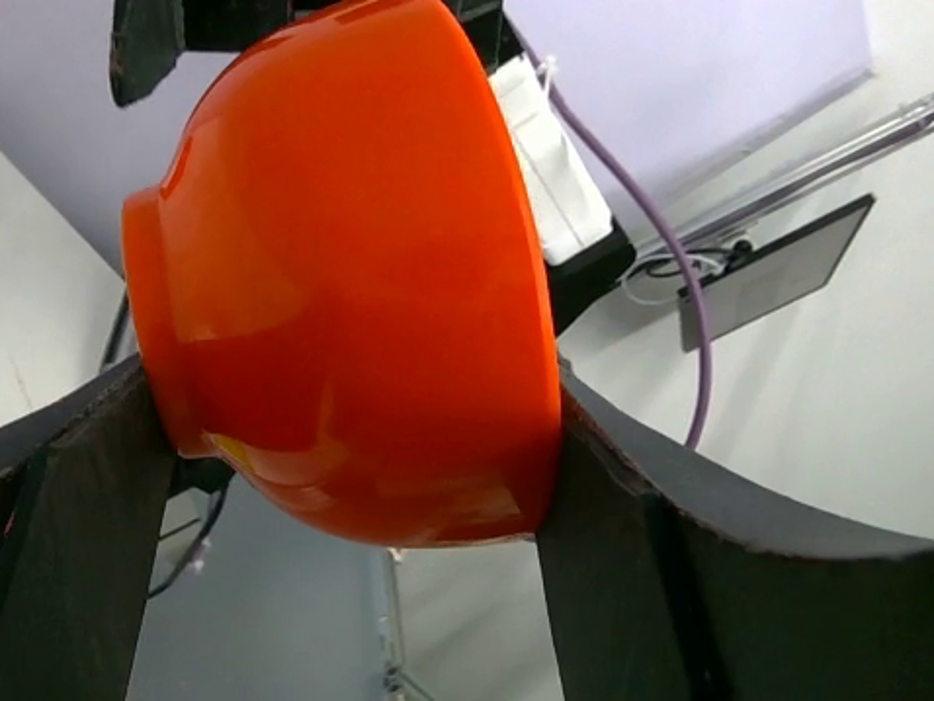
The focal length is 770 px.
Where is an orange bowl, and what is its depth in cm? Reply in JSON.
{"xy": [337, 280], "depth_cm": 10.6}
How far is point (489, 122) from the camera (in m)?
0.106
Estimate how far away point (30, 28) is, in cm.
72.4
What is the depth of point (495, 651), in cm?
148.7
